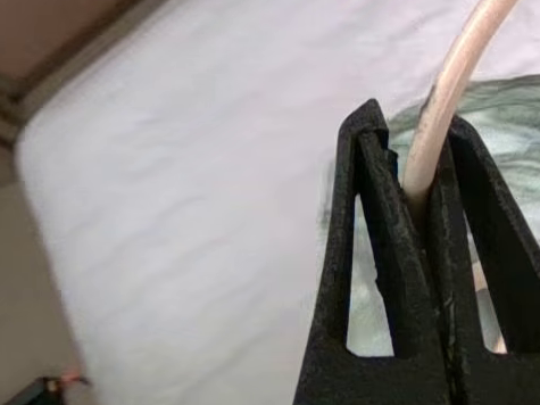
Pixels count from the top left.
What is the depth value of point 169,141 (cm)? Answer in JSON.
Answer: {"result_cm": 90.4}
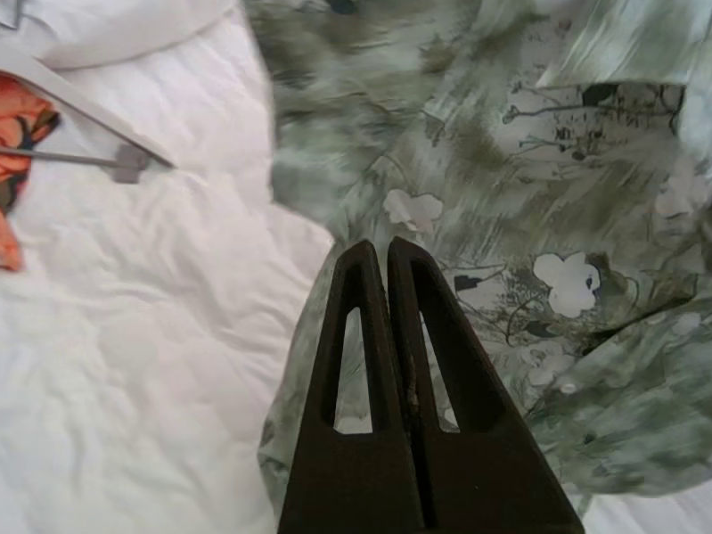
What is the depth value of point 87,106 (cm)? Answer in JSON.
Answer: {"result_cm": 71.2}
